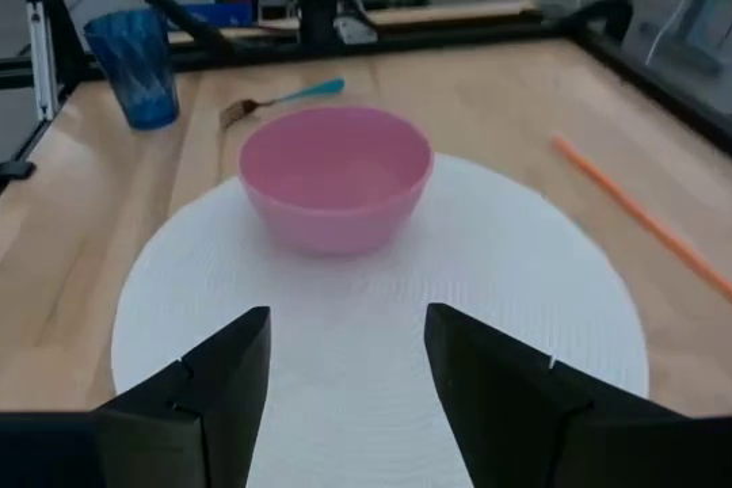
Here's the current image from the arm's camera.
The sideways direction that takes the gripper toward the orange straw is right.
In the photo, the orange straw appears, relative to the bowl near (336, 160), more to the right.
